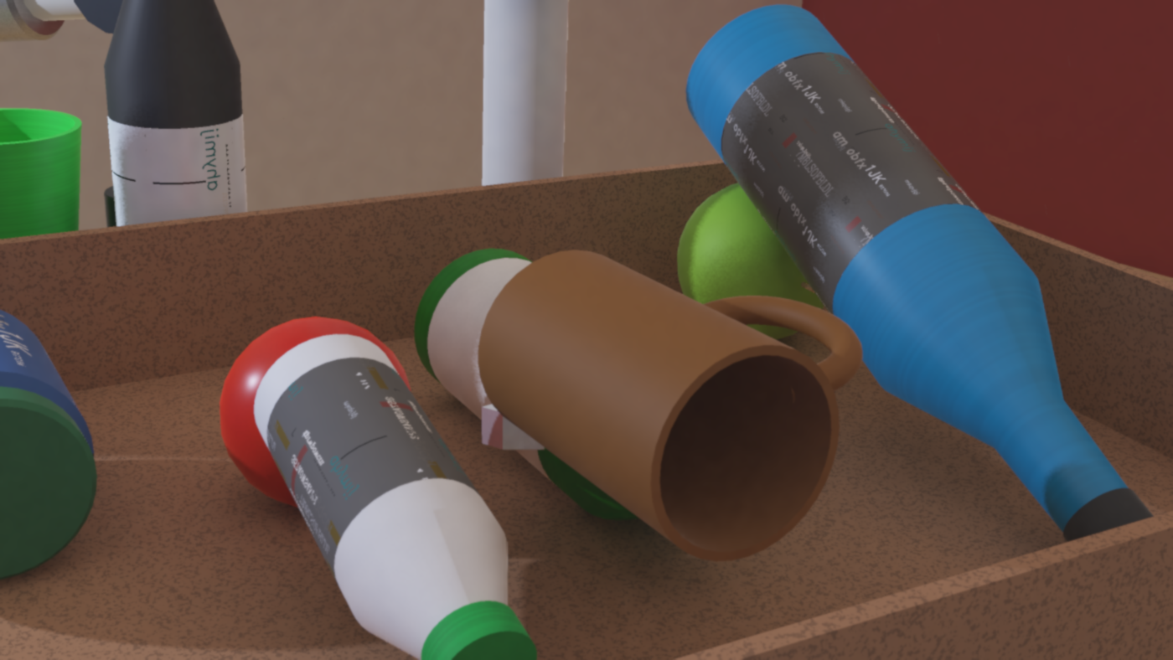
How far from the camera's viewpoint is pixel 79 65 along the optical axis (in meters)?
2.906

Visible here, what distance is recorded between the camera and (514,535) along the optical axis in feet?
1.810

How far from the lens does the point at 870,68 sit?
4.273 meters

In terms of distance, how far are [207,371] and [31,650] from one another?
230 millimetres

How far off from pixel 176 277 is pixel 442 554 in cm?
29.5

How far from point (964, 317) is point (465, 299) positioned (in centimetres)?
20.3

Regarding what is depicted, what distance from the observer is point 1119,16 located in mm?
3691

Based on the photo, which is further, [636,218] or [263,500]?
[636,218]

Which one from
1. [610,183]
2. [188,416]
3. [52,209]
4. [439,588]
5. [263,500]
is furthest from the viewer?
[610,183]

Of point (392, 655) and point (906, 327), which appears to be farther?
point (906, 327)

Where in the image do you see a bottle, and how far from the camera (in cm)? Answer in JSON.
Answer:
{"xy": [900, 254], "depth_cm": 58.6}

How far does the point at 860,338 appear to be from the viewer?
600 millimetres

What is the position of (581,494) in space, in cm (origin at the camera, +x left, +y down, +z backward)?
(0.2, 6.1, -54.4)

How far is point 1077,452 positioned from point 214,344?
1.254 ft

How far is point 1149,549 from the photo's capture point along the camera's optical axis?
0.422 metres

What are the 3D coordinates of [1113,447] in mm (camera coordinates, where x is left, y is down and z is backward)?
(-230, 51, -644)

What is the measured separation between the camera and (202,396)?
659mm

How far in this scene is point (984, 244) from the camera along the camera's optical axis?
58.4 centimetres
